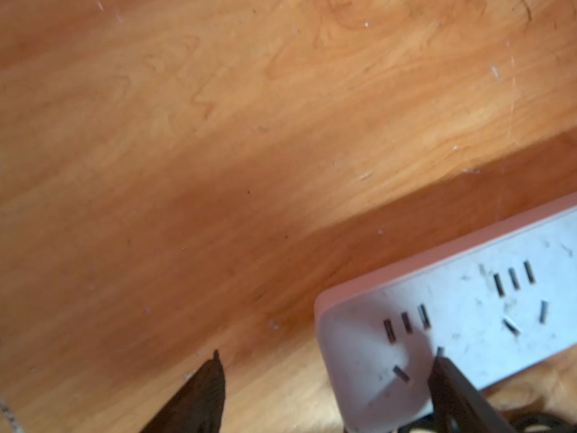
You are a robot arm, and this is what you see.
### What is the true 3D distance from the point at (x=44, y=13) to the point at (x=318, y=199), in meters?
I'd say 0.129m.

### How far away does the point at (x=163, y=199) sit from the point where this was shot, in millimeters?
Around 123mm.

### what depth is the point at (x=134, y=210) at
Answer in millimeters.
It's roughly 123mm from the lens.

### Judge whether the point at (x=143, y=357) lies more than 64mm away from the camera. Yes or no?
yes

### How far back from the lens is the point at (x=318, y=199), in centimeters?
I'd estimate 12.2cm.

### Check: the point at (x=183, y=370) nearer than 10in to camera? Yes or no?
yes

